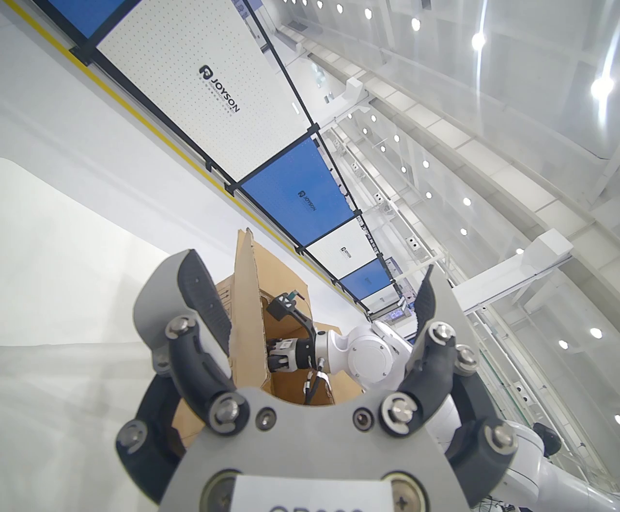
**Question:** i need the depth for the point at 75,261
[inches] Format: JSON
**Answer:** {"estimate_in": 13.6}

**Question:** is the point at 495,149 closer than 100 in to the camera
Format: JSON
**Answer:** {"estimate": false}

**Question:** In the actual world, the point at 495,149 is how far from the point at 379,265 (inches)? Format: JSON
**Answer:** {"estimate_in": 236.7}

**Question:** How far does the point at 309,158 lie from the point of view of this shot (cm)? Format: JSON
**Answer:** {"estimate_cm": 250.8}

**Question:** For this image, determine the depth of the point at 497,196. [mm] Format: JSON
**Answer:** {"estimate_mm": 7081}

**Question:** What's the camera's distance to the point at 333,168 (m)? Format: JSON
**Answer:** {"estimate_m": 2.699}

